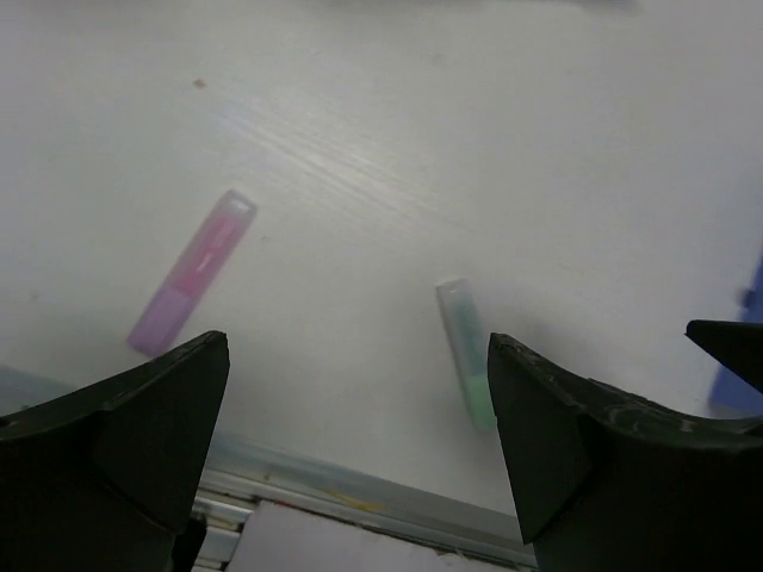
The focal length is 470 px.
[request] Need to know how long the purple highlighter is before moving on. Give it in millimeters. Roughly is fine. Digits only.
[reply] 117
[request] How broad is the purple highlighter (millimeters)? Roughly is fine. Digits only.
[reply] 25
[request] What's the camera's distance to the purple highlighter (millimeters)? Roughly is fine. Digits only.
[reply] 294
